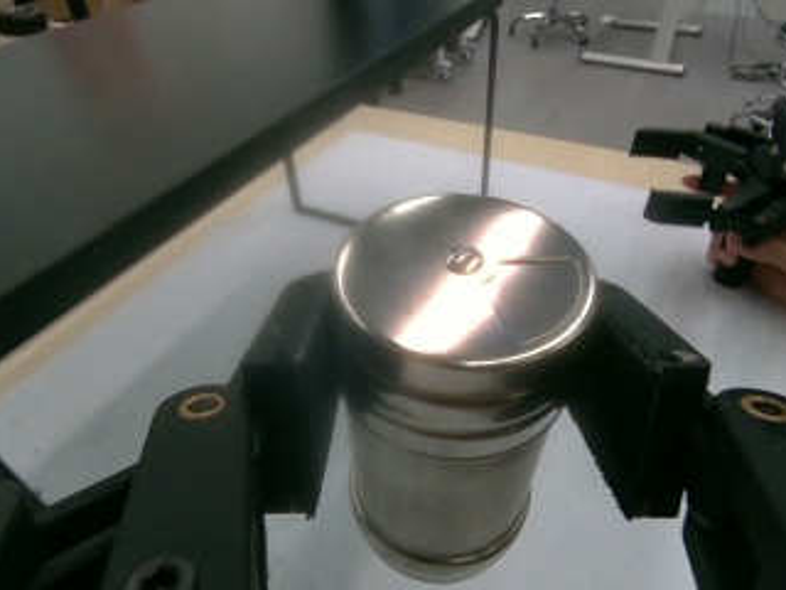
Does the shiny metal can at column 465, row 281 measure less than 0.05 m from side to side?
yep
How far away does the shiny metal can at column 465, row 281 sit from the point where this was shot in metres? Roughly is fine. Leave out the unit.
0.08
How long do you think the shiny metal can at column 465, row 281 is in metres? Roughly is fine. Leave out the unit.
0.07
